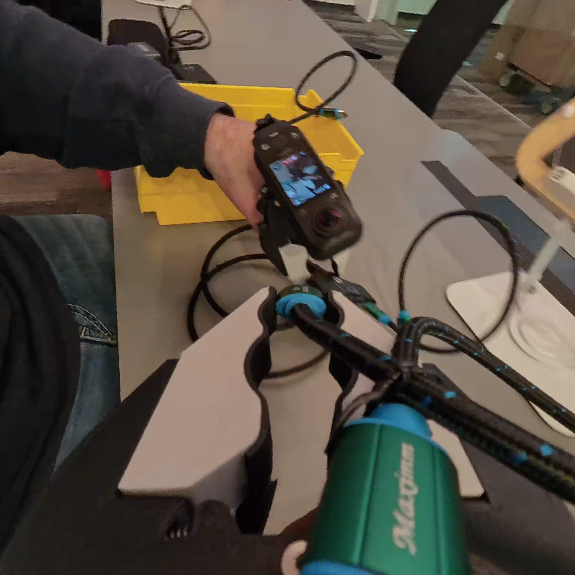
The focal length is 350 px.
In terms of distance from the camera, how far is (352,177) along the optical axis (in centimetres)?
65.6

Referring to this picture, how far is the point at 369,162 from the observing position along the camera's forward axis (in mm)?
703

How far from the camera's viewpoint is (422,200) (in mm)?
631

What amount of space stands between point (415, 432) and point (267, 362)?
5.4 centimetres

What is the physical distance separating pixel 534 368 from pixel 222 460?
455 millimetres

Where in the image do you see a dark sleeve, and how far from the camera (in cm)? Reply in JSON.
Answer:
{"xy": [45, 93], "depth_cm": 31.4}

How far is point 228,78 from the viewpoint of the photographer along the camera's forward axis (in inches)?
35.96

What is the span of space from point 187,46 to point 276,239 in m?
0.927

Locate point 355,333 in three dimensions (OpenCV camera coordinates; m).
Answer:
(0.022, 0.015, 0.105)

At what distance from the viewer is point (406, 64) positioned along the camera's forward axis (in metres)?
1.384

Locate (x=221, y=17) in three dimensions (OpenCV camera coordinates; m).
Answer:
(-0.213, -0.878, 1.270)

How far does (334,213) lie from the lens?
0.854ft

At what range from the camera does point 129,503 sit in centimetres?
5.8

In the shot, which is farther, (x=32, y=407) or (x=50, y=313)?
(x=50, y=313)

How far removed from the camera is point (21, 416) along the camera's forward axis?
0.866 ft

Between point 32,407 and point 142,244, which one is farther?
point 142,244

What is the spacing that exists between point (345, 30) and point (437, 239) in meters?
4.656
